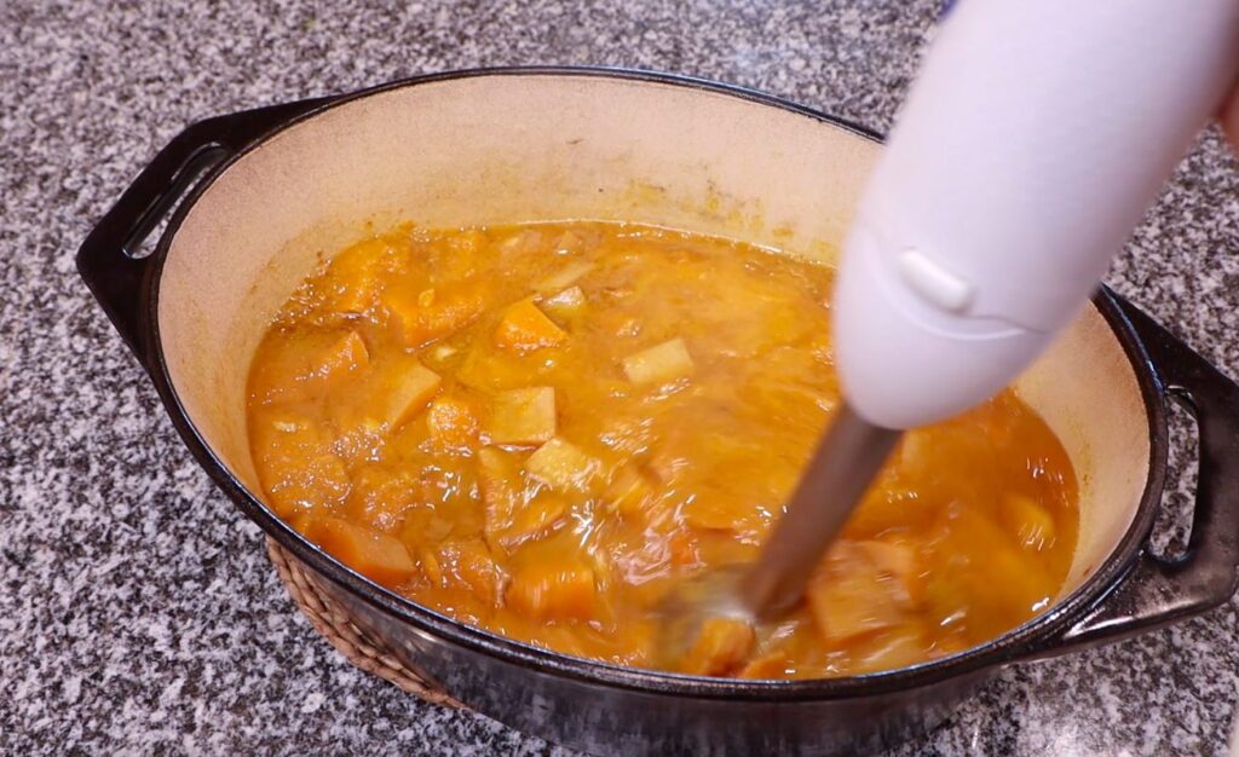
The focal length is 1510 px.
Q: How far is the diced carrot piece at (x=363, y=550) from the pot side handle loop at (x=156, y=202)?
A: roughly 12.5 cm
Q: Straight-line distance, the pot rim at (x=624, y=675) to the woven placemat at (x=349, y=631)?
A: roughly 12.3 cm
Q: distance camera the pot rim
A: roughly 36.1 cm
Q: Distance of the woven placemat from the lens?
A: roughly 45.2 cm
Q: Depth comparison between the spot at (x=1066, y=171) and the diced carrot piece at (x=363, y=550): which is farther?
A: the diced carrot piece at (x=363, y=550)
